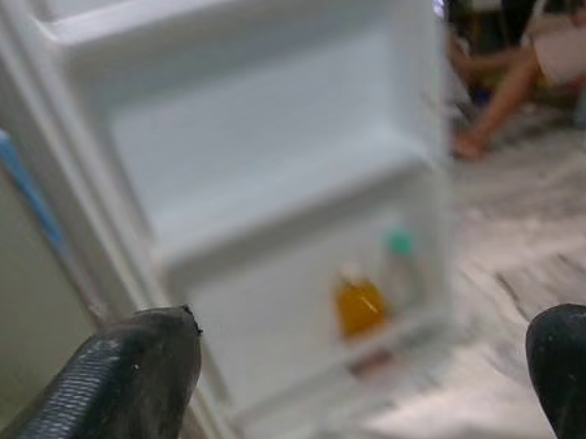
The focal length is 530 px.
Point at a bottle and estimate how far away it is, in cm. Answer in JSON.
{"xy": [401, 270], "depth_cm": 70.3}
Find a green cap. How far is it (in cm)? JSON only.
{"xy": [399, 240], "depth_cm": 67.7}
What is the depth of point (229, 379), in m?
0.68
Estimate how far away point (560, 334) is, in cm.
9.0
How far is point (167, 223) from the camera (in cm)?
56.5
